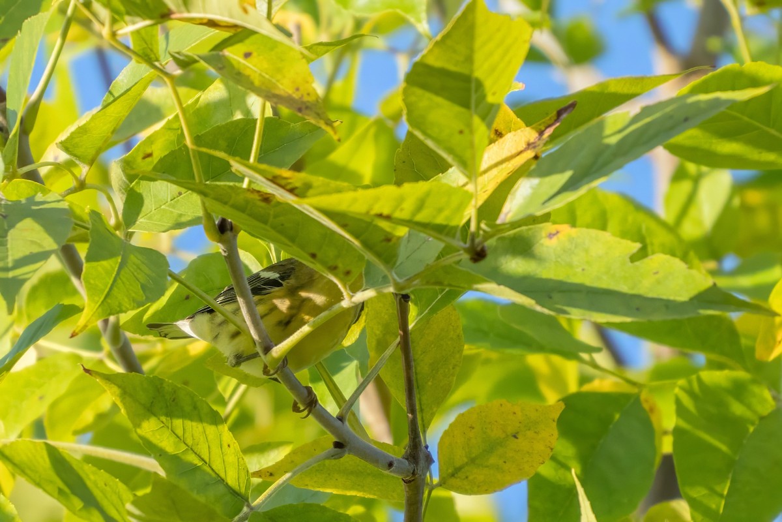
(1) Let me know the length of the tree branch near (x=290, y=378). Answer in centimetres.
Solution: 14.1
(2) how wide would u say the tree branch near (x=290, y=378) is
Answer in centimetres.
Solution: 0.7
(3) Length of the pale green leaf near (x=599, y=276)? Answer in centimetres.
Solution: 12.0
